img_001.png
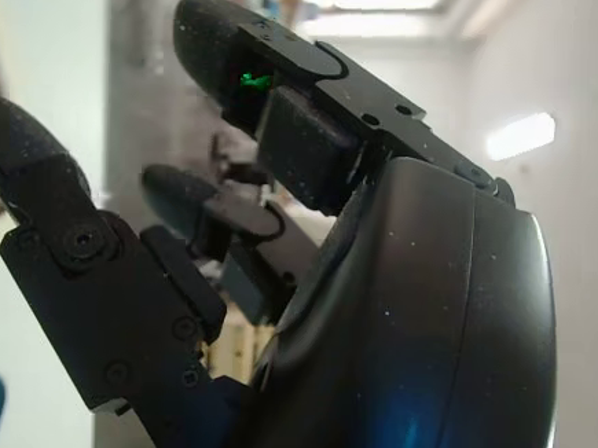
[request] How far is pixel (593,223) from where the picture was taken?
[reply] approx. 2.72 m
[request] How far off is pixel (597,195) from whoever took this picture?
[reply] approx. 2.72 m
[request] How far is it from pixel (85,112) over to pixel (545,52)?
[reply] approx. 3.58 m
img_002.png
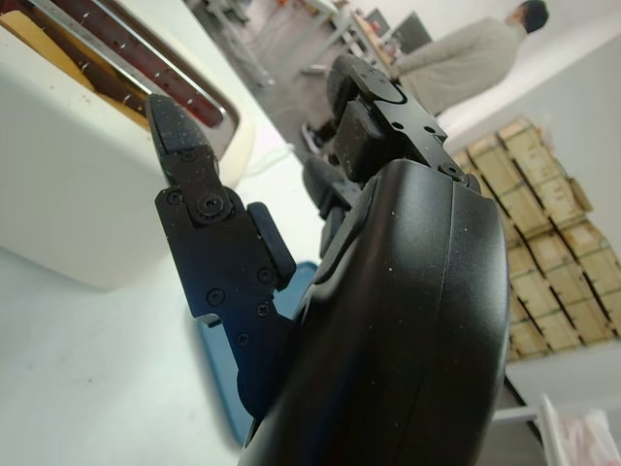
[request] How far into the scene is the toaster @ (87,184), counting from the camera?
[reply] approx. 0.15 m
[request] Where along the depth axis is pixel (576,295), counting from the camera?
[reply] approx. 2.79 m
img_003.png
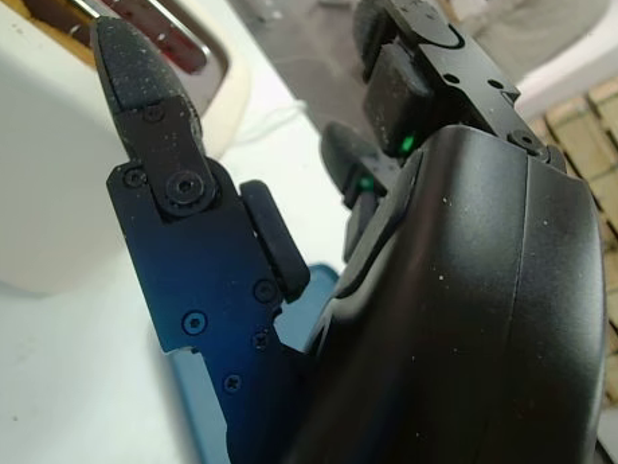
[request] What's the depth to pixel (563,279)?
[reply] approx. 0.06 m
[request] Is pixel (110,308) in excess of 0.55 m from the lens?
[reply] nope
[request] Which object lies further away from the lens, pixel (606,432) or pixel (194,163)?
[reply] pixel (606,432)
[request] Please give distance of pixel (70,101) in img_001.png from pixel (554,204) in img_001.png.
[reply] approx. 3.17 m
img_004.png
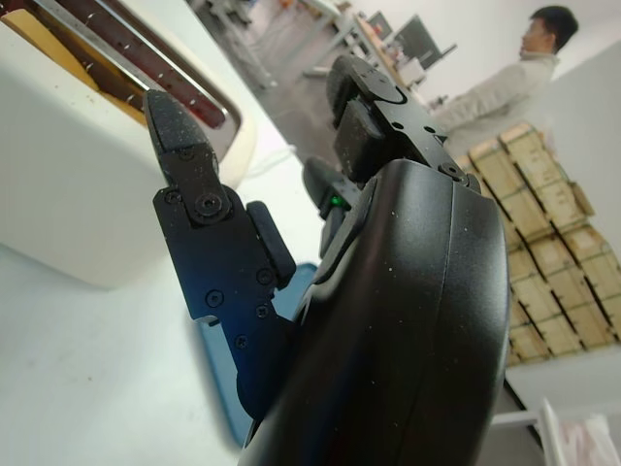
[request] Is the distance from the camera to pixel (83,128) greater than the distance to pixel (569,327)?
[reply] nope
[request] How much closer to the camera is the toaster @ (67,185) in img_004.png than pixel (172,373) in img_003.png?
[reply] 0.13 m
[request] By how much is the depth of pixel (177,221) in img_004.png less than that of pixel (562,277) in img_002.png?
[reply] 2.76 m
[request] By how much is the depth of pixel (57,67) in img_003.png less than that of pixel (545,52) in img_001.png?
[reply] 3.12 m
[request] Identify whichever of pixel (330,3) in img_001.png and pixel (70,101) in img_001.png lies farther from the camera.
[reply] pixel (330,3) in img_001.png
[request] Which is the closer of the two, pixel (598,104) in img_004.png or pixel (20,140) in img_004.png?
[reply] pixel (20,140) in img_004.png
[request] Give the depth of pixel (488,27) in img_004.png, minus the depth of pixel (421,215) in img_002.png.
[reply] 2.80 m
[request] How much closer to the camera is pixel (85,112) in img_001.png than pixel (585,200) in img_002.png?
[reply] 2.10 m
